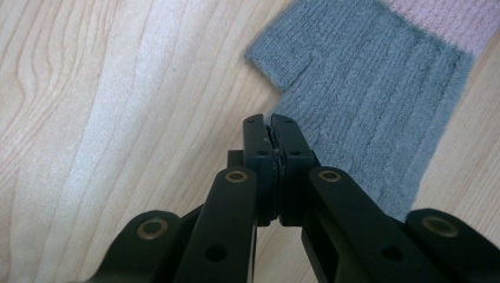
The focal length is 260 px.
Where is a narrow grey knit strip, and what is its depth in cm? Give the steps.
Pixel: (368, 77)
Endpoints: (258, 38), (437, 138)
Size in the image = √((437 − 258)² + (138 − 38)²) = 205 px
Physical size ≈ 10.7 cm
Distance = focal length × physical size / size in the image = 260 × 10.7 / 205 = 13.6 cm
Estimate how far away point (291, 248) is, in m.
0.130
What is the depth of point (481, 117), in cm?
13.6
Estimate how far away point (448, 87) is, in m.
0.132
